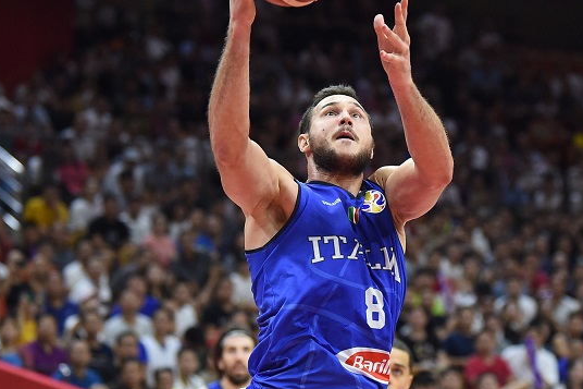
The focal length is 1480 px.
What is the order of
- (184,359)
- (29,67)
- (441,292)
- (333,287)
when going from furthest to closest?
(29,67) → (441,292) → (184,359) → (333,287)

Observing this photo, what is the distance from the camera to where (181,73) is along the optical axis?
2024 centimetres

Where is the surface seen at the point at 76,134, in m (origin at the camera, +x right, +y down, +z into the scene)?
(-2.53, -0.70, 17.60)

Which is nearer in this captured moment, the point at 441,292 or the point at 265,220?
the point at 265,220

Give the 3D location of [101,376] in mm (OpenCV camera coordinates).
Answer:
(-1634, 1566, 12822)

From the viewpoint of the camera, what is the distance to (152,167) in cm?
1716

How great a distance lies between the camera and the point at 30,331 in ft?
44.0

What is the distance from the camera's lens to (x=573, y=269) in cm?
1824

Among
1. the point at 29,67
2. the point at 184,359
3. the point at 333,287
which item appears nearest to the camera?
the point at 333,287

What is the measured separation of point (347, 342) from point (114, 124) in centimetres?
1350

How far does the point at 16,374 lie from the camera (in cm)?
1256

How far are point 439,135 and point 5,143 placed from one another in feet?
43.2

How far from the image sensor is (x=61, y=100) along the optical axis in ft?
62.3

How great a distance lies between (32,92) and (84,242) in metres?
3.94

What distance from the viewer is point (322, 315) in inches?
183

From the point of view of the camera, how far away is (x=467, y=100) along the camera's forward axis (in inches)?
868

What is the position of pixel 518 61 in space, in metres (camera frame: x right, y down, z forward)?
(3.69, -2.16, 23.97)

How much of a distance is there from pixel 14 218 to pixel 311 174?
1152cm

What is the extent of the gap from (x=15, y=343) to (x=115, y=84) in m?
6.94

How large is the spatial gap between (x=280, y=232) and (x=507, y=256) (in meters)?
12.7

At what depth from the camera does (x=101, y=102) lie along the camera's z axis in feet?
59.5

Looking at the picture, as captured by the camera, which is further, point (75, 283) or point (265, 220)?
point (75, 283)

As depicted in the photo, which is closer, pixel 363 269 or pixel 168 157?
pixel 363 269
